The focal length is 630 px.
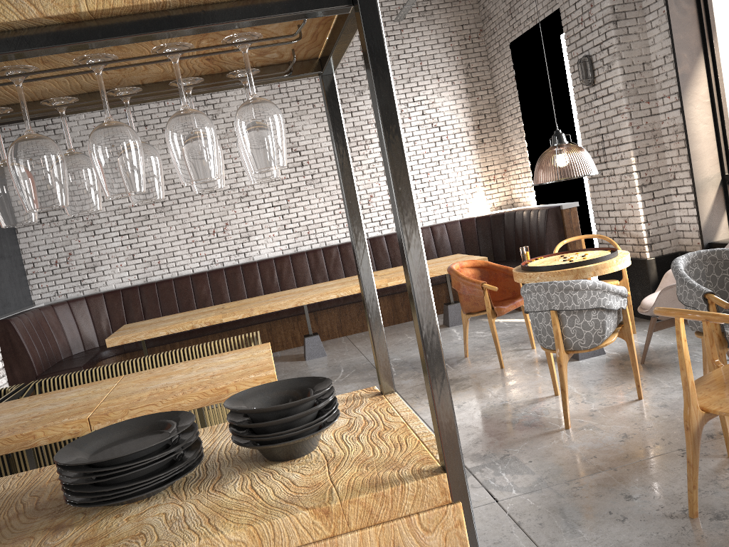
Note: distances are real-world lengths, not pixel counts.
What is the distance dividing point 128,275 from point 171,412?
24.4 feet

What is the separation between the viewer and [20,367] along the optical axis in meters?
6.51

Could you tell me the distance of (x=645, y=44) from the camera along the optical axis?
228 inches

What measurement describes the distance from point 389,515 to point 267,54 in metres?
1.07

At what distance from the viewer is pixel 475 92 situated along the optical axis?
364 inches

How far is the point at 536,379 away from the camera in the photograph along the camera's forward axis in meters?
4.91

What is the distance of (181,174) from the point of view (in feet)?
4.08

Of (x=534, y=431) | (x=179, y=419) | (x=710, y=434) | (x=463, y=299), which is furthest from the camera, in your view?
(x=463, y=299)

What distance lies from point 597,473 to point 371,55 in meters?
2.82

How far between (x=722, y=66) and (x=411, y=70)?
450cm

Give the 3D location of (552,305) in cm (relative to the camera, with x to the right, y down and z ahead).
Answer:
(114, 27, 384)

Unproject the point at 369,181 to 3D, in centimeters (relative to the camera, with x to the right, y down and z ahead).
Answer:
(8, -113, 902)

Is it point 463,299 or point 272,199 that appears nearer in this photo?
point 463,299

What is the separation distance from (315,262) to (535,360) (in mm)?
3771

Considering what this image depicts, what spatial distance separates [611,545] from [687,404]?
2.19ft

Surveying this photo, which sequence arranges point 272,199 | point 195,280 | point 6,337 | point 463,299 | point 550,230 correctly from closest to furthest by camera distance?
point 463,299 < point 6,337 < point 550,230 < point 195,280 < point 272,199

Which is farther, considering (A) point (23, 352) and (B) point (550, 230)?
(B) point (550, 230)

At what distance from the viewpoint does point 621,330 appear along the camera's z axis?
4.06 metres

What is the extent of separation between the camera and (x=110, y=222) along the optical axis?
8.41 meters

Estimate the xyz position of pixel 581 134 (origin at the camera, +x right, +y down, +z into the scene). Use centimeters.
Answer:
(226, -131, 655)

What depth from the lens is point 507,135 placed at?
29.9 ft

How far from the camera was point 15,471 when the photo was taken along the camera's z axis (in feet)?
16.2
